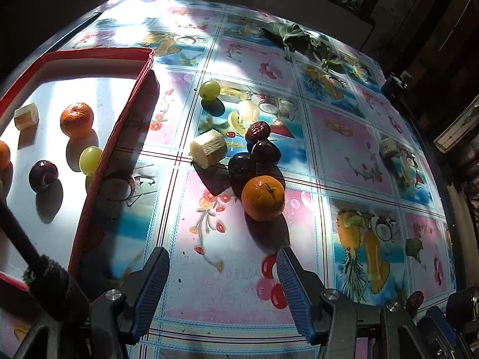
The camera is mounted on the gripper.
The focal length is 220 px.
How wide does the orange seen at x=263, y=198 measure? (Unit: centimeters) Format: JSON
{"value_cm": 3.4}

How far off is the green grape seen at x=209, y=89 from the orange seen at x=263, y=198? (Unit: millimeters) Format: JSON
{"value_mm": 144}

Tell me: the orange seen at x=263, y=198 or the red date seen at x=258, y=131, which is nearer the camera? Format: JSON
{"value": "orange"}

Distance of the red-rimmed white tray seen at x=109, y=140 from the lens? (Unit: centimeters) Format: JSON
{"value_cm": 16.0}

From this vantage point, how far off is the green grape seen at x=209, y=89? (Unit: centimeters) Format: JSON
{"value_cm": 23.2}

